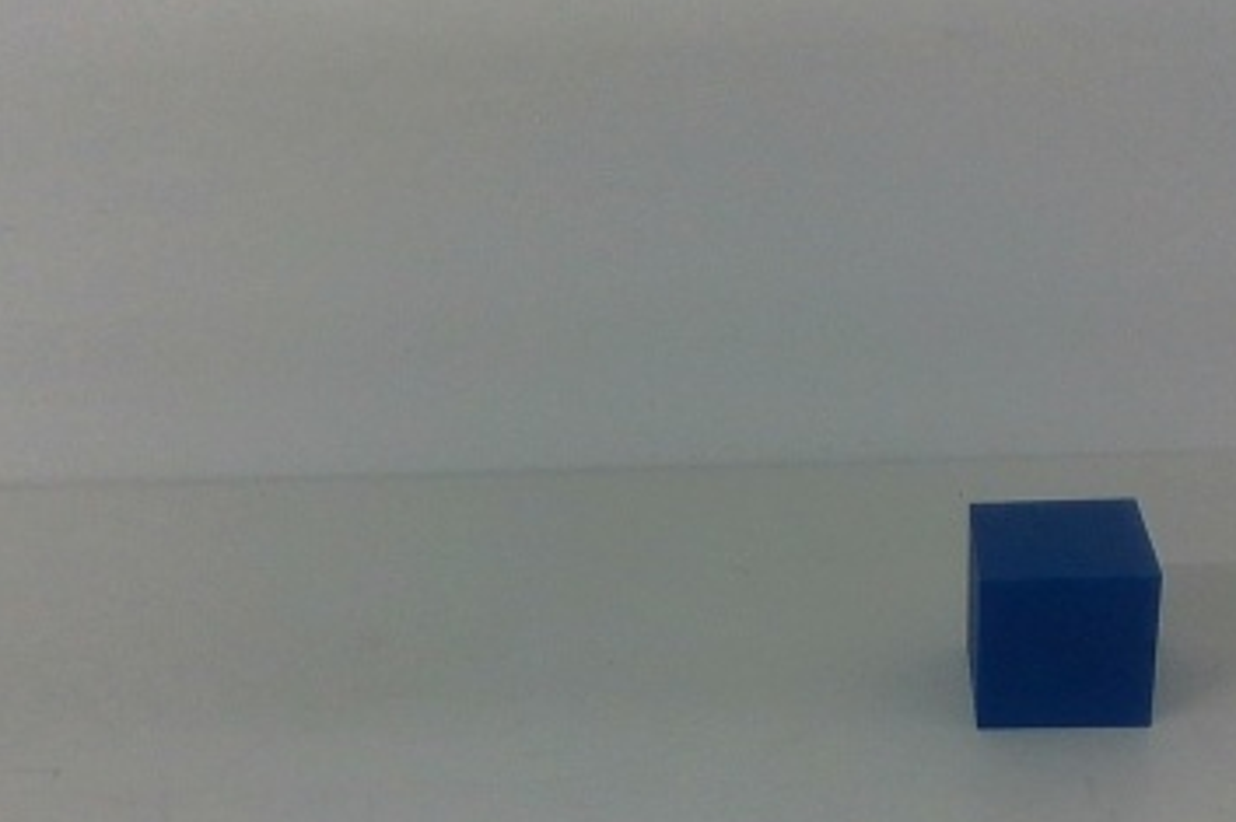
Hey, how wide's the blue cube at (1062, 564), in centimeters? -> I'd estimate 5.1 cm.
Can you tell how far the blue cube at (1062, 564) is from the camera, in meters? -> 0.435 m.
